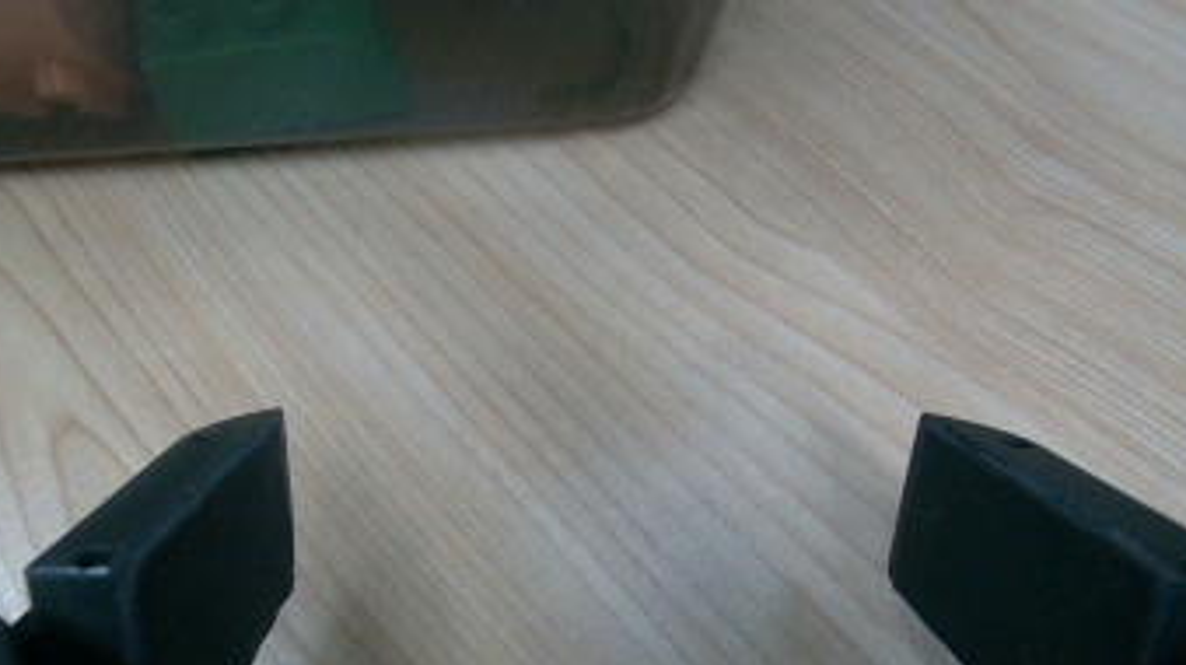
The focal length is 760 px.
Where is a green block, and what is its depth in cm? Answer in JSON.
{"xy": [264, 68], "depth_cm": 13.9}
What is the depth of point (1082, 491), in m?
0.073
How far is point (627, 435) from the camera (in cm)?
12.5
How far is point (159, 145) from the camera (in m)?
0.150
